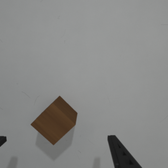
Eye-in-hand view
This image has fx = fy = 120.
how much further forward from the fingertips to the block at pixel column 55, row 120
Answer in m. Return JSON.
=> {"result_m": 0.006}
